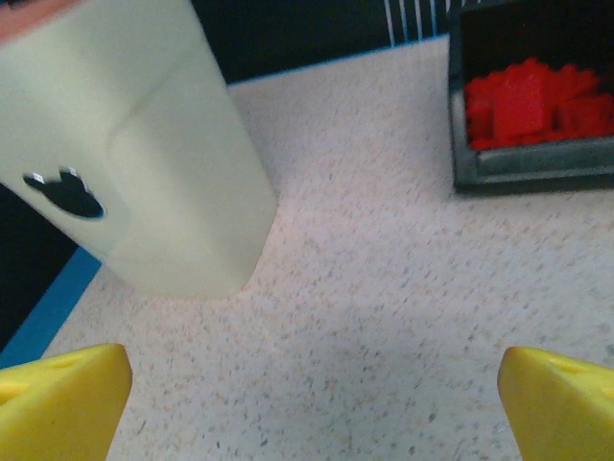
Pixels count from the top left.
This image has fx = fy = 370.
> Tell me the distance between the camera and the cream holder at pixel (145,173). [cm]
20.4
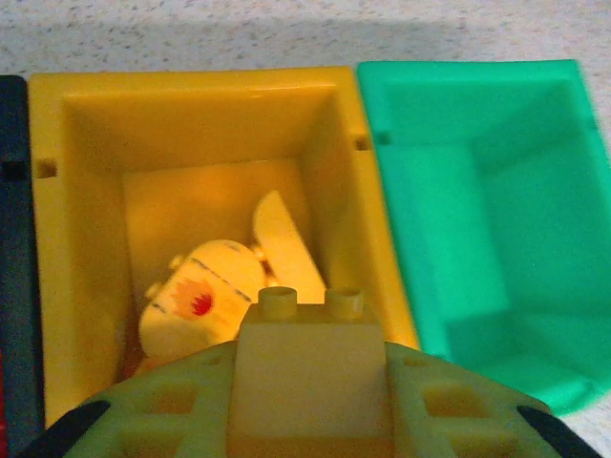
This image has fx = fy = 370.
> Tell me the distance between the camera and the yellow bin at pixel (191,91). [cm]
13.8
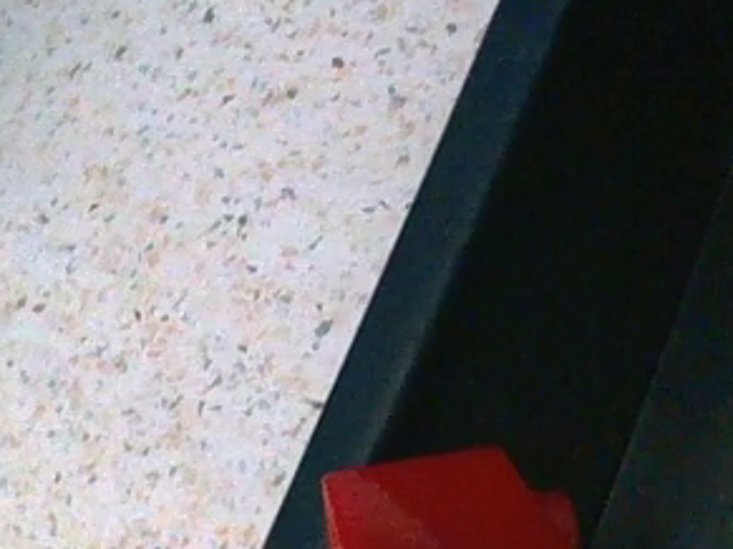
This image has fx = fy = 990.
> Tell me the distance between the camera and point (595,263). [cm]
13.9
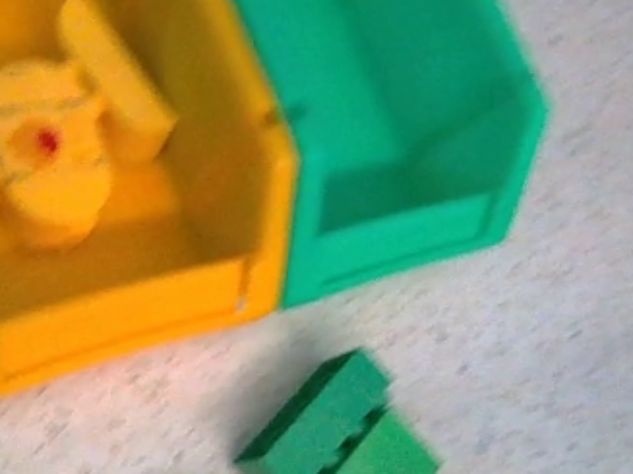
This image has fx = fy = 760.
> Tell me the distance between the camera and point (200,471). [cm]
28.2
